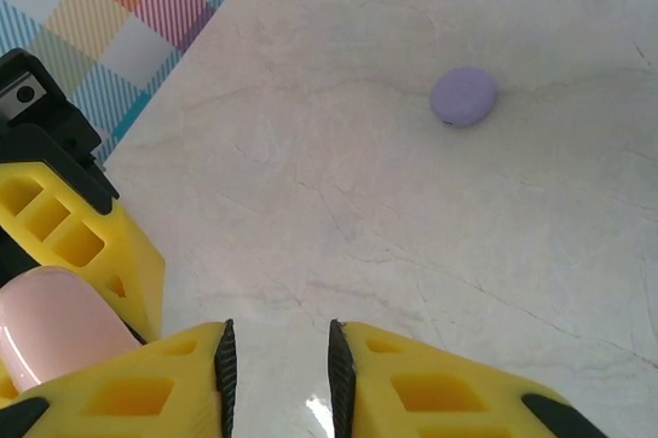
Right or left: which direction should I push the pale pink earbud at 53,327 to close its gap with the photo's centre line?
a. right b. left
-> a. right
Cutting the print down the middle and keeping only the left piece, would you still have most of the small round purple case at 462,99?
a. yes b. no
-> b. no
